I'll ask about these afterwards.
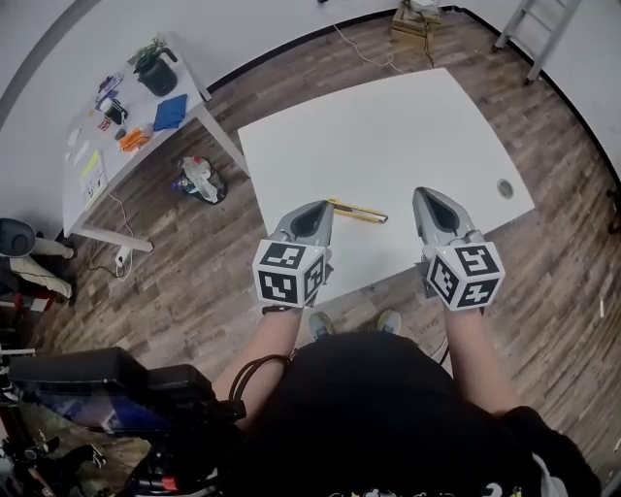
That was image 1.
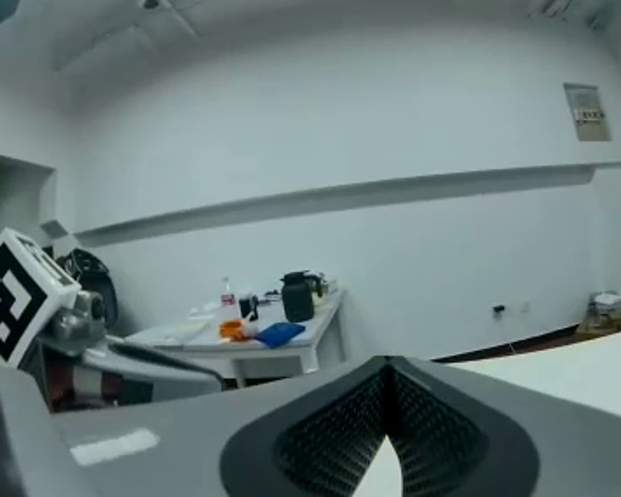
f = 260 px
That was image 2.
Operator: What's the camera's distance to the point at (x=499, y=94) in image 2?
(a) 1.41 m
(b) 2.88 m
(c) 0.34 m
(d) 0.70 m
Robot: a
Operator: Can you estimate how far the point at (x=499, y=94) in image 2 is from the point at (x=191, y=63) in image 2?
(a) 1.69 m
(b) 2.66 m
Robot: b
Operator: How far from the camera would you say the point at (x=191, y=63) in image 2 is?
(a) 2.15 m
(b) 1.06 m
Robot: a
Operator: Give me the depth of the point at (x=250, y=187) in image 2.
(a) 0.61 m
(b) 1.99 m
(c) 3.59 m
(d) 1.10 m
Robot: b
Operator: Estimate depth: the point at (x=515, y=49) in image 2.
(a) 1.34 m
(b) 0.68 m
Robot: a
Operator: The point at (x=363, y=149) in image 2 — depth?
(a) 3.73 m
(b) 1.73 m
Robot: b
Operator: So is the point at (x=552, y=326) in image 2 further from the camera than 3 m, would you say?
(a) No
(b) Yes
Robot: a
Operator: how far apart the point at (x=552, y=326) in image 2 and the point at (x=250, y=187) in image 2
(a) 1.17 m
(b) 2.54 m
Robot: b
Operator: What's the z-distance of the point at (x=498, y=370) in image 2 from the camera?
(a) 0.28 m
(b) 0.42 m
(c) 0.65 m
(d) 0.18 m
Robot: b
